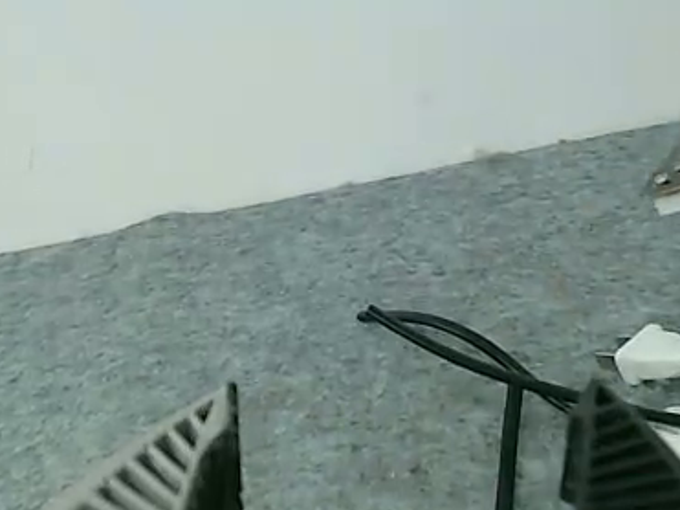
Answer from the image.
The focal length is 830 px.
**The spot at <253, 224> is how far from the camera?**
45.2 cm.

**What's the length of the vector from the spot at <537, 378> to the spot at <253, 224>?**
19.7 cm.

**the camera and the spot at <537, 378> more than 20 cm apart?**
Yep.

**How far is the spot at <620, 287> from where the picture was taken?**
34.9 cm.

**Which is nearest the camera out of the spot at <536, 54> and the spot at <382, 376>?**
The spot at <382, 376>.

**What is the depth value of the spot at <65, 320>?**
40.8 cm.

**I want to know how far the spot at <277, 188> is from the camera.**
46.2 cm.

